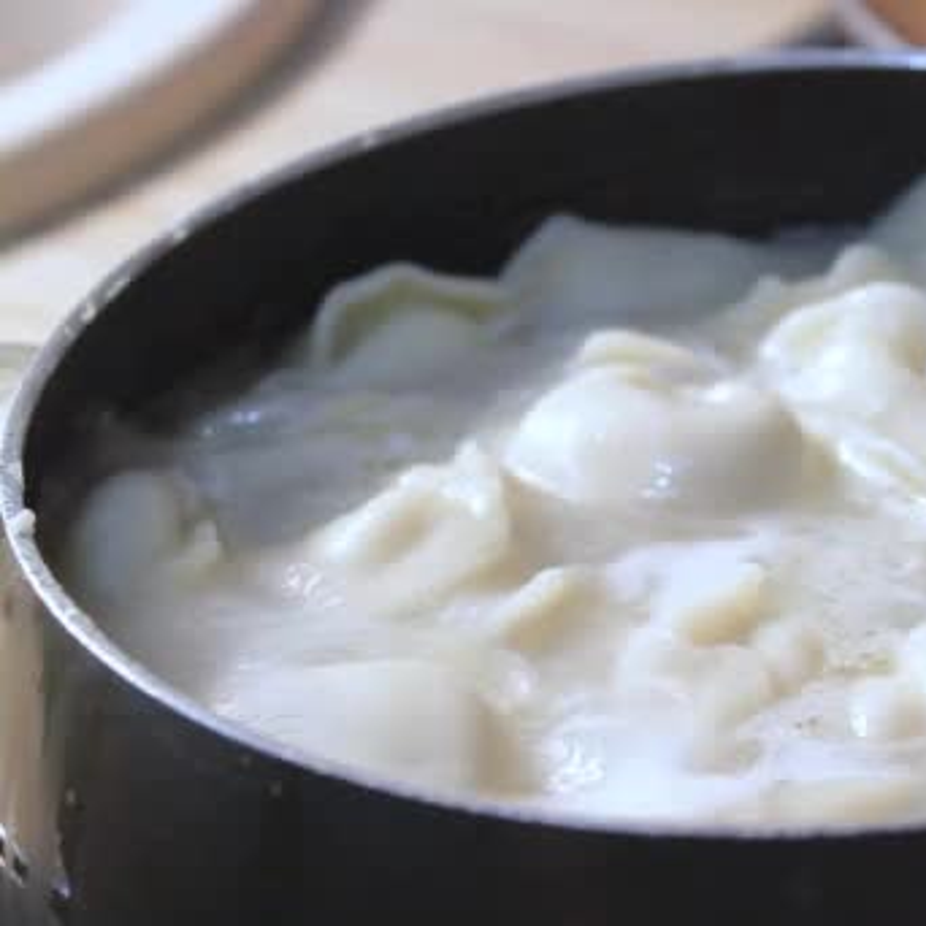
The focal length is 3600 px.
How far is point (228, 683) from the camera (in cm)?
46.4
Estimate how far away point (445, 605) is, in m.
0.484
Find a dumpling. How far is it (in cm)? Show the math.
Location: (659, 439)
Opposite edges: (513, 434), (805, 448)
Size in the image = sqrt((805 - 513)^2 + (448 - 434)^2) = 292 px
Actual size: about 4.2 cm
Depth = focal length * actual size / size in the image = 3600 * 4.2 / 292 = 51.8 cm
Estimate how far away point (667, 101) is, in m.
0.579
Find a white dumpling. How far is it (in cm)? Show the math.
Location: (383, 721)
Opposite edges: (228, 691), (510, 748)
Size in the image = sqrt((510 - 228)^2 + (748 - 691)^2) = 288 px
Actual size: about 3.5 cm
Depth = focal length * actual size / size in the image = 3600 * 3.5 / 288 = 43.8 cm
